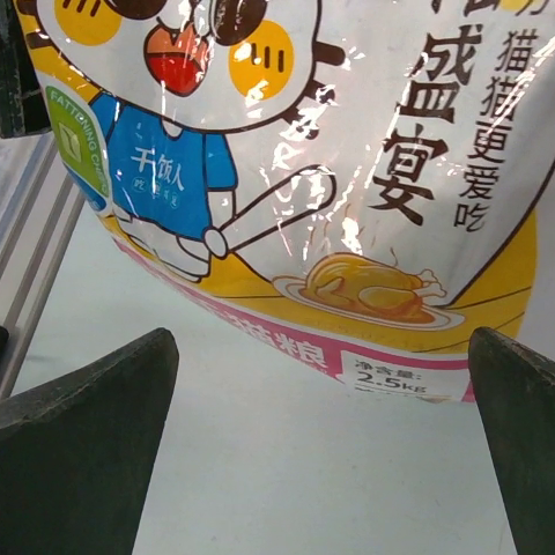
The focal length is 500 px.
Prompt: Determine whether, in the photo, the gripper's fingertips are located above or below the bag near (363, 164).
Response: Below.

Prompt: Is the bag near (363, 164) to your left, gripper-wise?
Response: No.

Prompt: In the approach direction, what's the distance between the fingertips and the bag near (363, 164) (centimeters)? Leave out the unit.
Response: 3.1

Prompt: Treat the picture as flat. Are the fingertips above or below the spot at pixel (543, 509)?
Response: Above.

